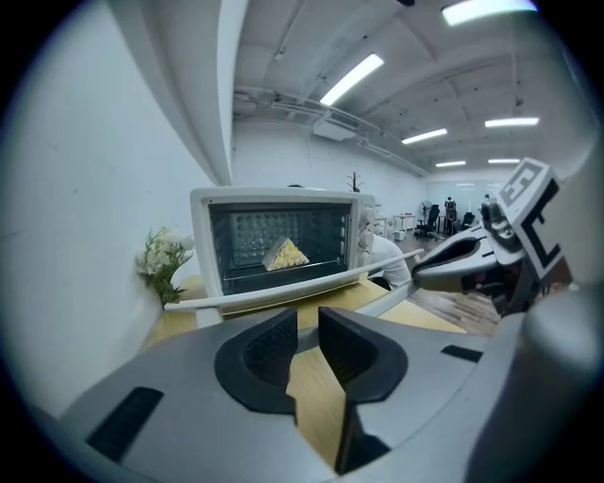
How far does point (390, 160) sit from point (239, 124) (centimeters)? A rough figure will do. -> 501 centimeters
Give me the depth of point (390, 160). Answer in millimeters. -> 4411 millimeters
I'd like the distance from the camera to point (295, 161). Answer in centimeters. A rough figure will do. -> 313 centimeters
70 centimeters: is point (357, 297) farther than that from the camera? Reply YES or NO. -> NO
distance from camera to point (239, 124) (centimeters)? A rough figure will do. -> 246 centimeters
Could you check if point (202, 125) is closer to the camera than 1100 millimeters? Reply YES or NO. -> YES
